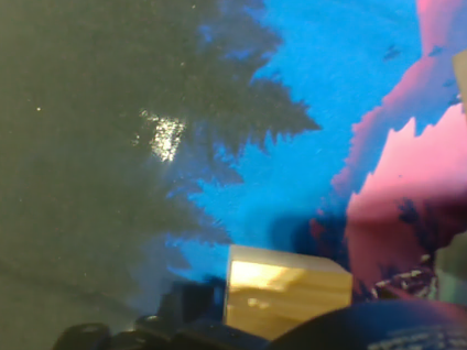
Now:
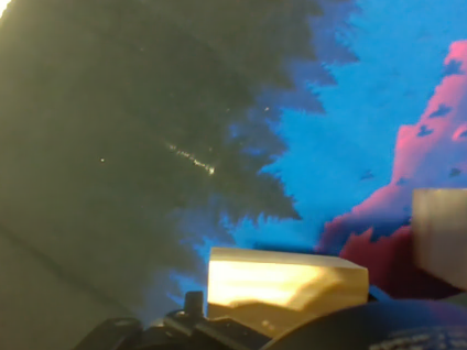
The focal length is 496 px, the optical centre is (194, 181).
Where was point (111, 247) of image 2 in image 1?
[77, 224]
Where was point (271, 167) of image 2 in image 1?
[266, 70]
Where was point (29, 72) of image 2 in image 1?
out of view
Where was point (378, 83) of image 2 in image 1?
out of view
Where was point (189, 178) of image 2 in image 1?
[162, 109]
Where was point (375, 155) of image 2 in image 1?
[394, 24]
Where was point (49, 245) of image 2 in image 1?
out of view
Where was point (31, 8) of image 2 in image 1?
out of view
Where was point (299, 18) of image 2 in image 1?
out of view
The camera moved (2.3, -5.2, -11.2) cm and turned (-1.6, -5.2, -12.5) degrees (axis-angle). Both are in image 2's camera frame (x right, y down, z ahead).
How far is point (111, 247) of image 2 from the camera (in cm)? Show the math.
Match in image 1: (77, 224)
Lens distortion: small
With the camera's turn undone = (77, 224) rotated by (1.6, 5.2, 12.5) degrees = (119, 189)
Shift in y = 189 − 247 = -58 px
Pixels from centre = 189 − 181 = 8 px
Depth = (focal length × move down − pixels from centre × move ahead) / shift = (496 × (-5.2) − 8 × (-11.2)) / (-58) = (-2579.2 − (-89.6)) / (-58) = -2489.6 / (-58) = 42.9 cm
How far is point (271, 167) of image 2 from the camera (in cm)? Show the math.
Match in image 1: (266, 70)
Lens distortion: small
With the camera's turn undone = (266, 70) rotated by (1.6, 5.2, 12.5) degrees = (338, 77)
Shift in y = 77 − 167 = -90 px
Pixels from centre = 77 − 181 = -104 px
Depth = (focal length × move down − pixels from centre × move ahead) / shift = (496 × (-5.2) − (-104) × (-11.2)) / (-90) = (-2579.2 − 1164.8) / (-90) = -3744 / (-90) = 41.6 cm
